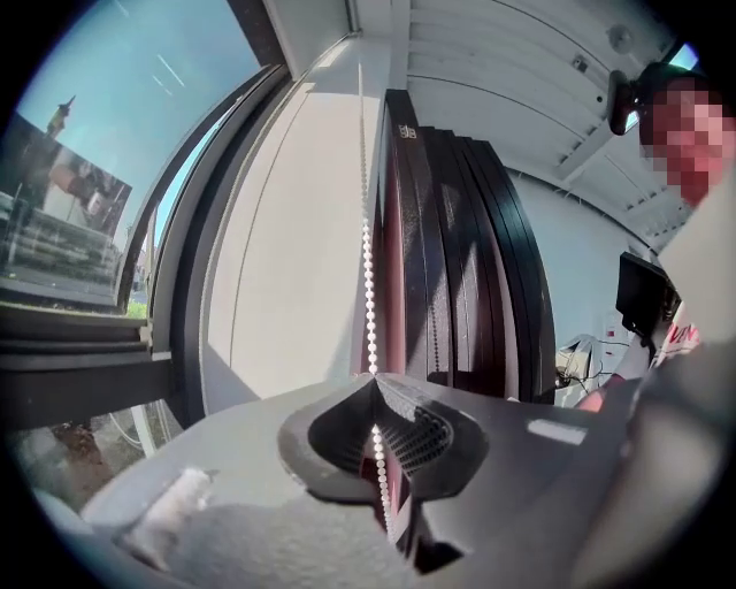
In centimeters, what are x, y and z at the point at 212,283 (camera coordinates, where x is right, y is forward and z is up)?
(-24.6, 21.9, 1.5)

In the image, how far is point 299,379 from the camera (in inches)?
7.49

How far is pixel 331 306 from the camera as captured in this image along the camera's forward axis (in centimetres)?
19.9

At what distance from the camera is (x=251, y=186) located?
238 millimetres

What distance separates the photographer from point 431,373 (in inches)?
8.75

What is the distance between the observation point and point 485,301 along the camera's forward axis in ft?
1.050

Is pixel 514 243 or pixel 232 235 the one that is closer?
pixel 232 235

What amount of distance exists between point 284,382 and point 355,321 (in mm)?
121

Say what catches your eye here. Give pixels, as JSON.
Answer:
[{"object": "chain", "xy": [369, 266]}]

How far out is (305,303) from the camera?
20.3cm

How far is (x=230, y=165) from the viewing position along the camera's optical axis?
8.26 inches

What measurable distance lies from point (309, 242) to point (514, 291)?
0.414 meters

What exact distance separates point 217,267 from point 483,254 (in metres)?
0.505

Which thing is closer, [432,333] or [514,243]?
[432,333]

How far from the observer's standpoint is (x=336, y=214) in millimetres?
216

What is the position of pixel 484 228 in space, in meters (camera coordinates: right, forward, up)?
(0.269, 0.345, 0.151)

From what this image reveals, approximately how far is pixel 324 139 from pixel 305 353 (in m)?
0.346
